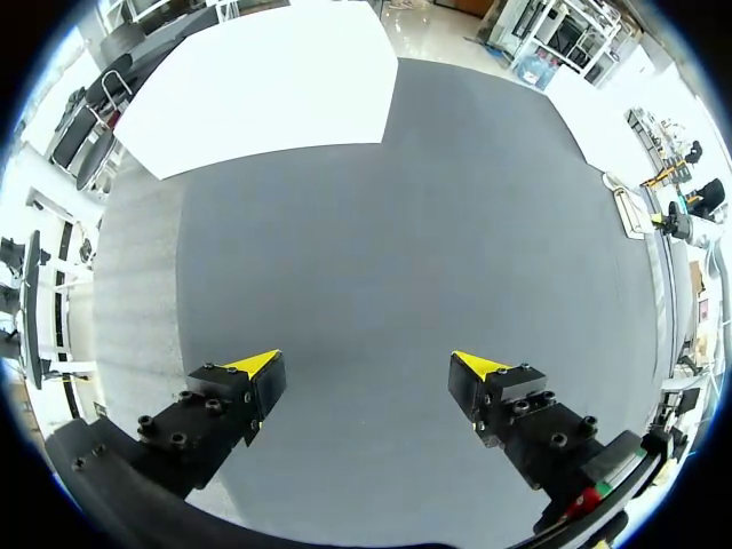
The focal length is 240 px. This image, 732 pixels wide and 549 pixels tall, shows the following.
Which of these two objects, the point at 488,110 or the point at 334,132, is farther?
the point at 488,110

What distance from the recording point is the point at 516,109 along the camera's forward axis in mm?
391

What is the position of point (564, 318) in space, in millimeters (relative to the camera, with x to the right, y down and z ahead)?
(320, 75, 287)

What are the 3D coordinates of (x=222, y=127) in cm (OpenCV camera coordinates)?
(-18.1, -18.3, 22.6)

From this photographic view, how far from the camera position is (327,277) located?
0.273 meters

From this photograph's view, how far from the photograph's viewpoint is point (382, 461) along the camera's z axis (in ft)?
0.752

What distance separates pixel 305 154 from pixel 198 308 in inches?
9.92

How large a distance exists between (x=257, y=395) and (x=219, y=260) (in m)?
0.242

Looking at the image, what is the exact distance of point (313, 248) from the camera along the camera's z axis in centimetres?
27.9

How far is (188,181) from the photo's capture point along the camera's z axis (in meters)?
0.285

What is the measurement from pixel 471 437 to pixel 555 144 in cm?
62.1

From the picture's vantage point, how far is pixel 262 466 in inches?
8.41

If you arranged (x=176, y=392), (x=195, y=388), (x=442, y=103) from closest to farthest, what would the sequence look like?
(x=195, y=388)
(x=176, y=392)
(x=442, y=103)

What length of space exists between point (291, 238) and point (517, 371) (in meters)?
0.264

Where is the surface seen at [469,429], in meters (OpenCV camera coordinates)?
(0.134, 0.204, 0.244)

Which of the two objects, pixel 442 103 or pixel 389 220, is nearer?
pixel 389 220

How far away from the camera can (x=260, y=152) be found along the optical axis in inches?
11.65

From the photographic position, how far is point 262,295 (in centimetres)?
26.2

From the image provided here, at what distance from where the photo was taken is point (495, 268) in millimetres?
293

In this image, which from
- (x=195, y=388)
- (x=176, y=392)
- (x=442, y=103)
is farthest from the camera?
(x=442, y=103)

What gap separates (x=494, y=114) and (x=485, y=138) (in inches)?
4.13

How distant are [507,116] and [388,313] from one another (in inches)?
19.24
